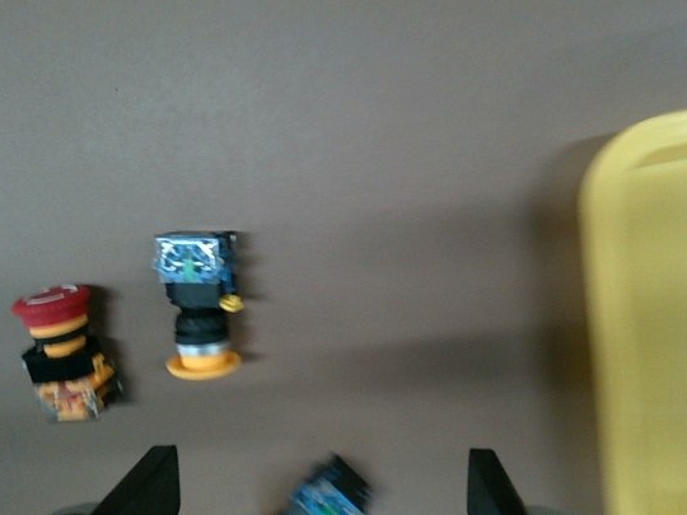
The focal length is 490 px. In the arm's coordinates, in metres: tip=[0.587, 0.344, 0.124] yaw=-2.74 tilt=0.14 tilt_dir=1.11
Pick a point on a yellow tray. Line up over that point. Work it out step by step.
Yellow tray: pixel (673, 193)
Spot straight below the gripper: (364, 340)
Gap right in the image ≈ 0.160 m
Gap up in the image ≈ 0.083 m
Image right, in the arm's axes = (cos(yaw), sin(yaw)) = (cos(-2.74), sin(-2.74)) = (-0.920, -0.391)
Image up, in the arm's axes = (-sin(yaw), cos(yaw)) = (0.391, -0.920)
Move = gap right × image right + gap up × image up = 0.160 × (-0.920, -0.391) + 0.083 × (0.391, -0.920) = (-0.115, -0.139) m
New position = tip + move = (0.587, 0.344) + (-0.115, -0.139) = (0.472, 0.205) m
Length of the move = √((-0.115)² + (-0.139)²) = 0.180 m
Lined up already (within 0.02 m)? 0.180 ≥ 0.02, so no
